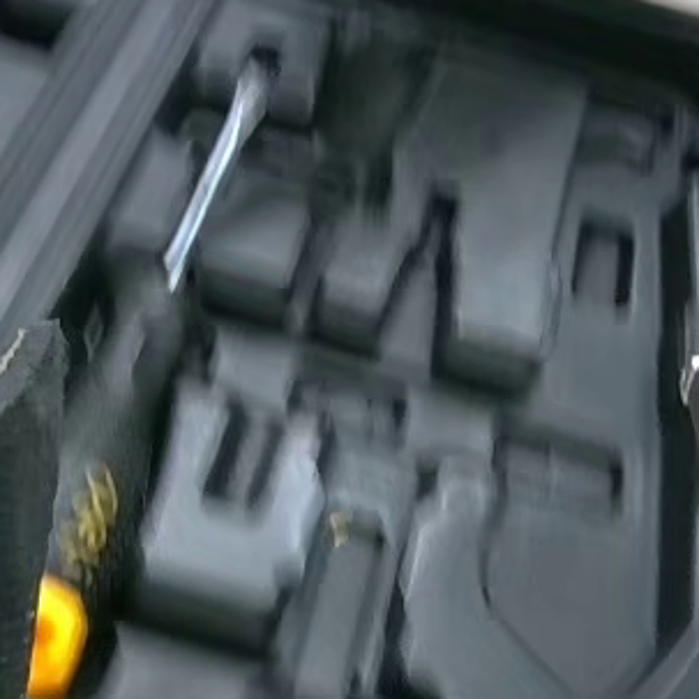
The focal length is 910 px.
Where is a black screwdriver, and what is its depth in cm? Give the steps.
Location: (116, 407)
Endpoints: (90, 363), (169, 387)
Span in the image = √((169 − 90)² + (387 − 363)²) = 83 px
Physical span ≈ 1.6 cm
Distance = focal length × physical span ÷ span in the image = 910 × 1.6 ÷ 83 = 17.5 cm
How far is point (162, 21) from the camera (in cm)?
22.3
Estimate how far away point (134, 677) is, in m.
0.151
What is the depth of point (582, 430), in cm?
18.9
